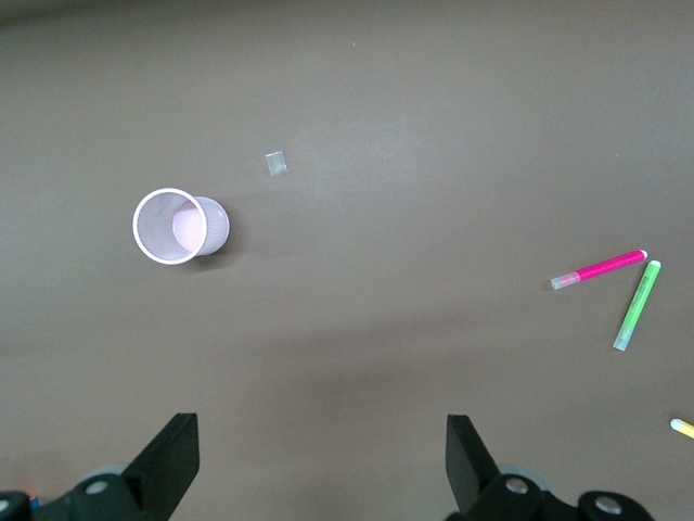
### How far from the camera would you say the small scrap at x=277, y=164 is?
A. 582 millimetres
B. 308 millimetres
A. 582 millimetres

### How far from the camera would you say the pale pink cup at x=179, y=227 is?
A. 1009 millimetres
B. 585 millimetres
B. 585 millimetres

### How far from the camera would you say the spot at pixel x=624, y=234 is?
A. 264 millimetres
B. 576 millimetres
B. 576 millimetres

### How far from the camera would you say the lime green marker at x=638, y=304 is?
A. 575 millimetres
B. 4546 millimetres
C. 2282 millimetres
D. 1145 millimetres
A. 575 millimetres

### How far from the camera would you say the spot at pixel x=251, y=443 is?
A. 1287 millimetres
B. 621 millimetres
B. 621 millimetres

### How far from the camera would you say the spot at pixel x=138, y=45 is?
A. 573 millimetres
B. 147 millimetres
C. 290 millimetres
A. 573 millimetres

